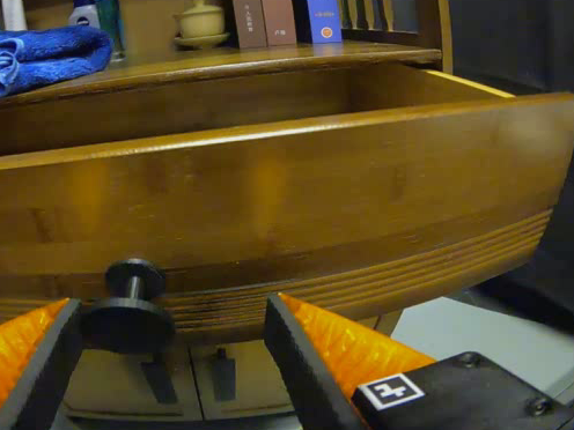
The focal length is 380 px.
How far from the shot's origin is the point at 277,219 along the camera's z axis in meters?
0.157

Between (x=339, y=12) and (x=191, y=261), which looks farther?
(x=339, y=12)

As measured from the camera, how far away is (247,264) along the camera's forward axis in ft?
0.546

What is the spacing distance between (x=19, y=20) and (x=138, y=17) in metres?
0.193

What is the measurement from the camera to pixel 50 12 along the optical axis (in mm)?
434

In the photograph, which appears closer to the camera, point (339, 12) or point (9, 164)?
point (9, 164)

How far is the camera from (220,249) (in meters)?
0.159

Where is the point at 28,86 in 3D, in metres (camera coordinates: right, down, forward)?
(-0.203, -0.115, 0.233)

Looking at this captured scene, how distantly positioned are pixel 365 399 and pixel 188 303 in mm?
113

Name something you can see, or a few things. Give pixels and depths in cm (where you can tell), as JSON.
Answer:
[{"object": "folded blue towel", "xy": [5, 62]}, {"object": "countertop", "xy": [235, 62], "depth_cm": 26.7}, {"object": "wooden drawer", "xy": [188, 197], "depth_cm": 14.1}]

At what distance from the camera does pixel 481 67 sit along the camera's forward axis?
2.484ft

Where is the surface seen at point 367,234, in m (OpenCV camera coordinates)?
(0.038, 0.011, 0.175)

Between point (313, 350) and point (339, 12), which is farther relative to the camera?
point (339, 12)

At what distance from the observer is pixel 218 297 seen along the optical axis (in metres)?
0.173

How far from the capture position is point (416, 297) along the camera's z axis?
0.691 ft

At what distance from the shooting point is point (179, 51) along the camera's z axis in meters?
0.476

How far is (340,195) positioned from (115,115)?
0.337 metres

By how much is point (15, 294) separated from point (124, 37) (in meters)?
0.470
